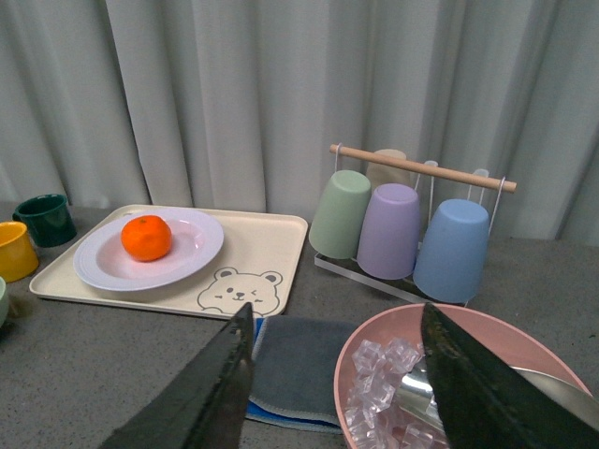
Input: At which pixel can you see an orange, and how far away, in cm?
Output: [146, 236], 57.3 cm
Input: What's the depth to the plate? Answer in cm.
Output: 64.2 cm
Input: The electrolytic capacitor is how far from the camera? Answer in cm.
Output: I can't find the electrolytic capacitor in this picture.
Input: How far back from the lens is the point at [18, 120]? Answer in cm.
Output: 67.4 cm
